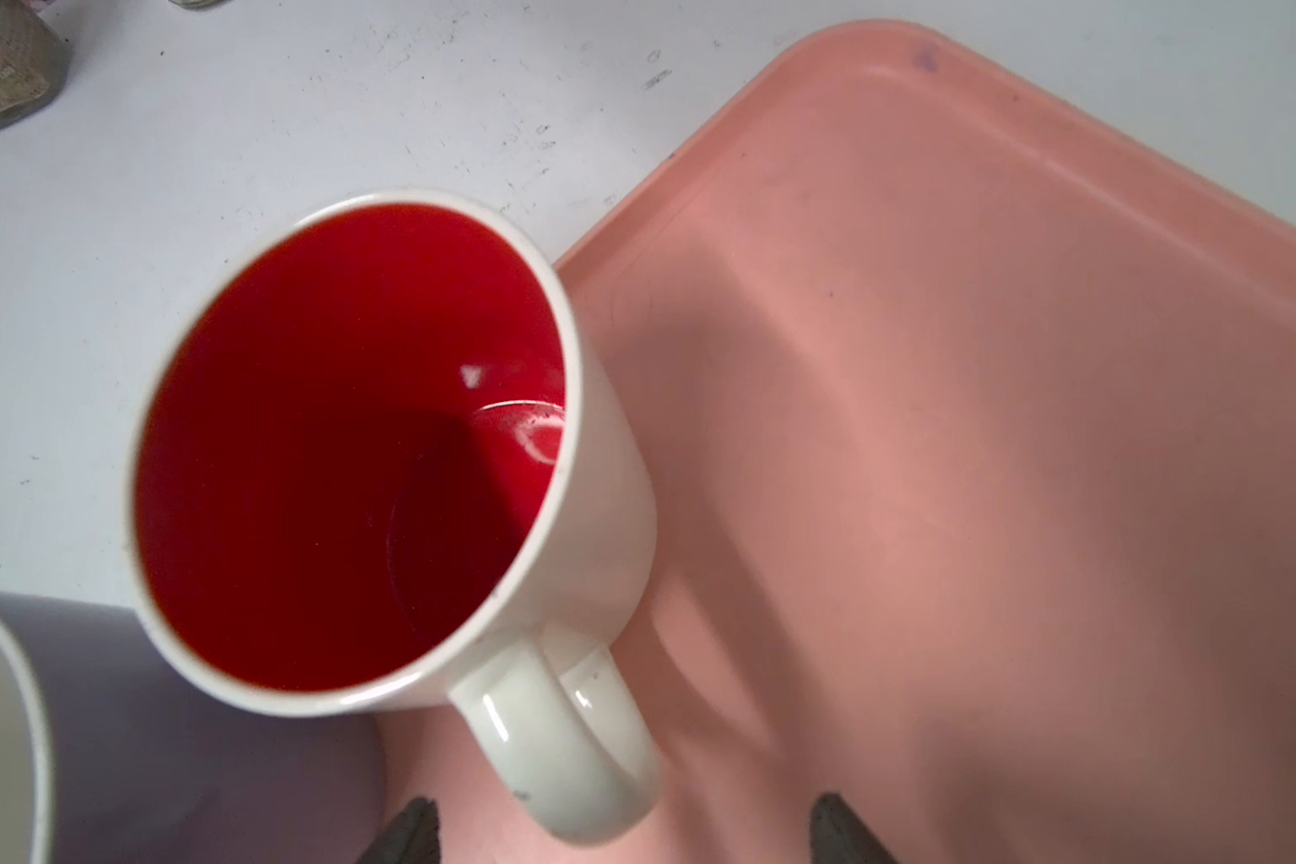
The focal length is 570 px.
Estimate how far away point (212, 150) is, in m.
0.25
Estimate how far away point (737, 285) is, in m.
0.17
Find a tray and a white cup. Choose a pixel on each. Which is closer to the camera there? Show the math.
Tray: at (1035, 420), depth ≈ 14.8 cm
White cup: at (523, 666), depth ≈ 8.7 cm
Compare the depths: 8.7 < 14.8
Answer: white cup
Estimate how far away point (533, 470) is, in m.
0.16
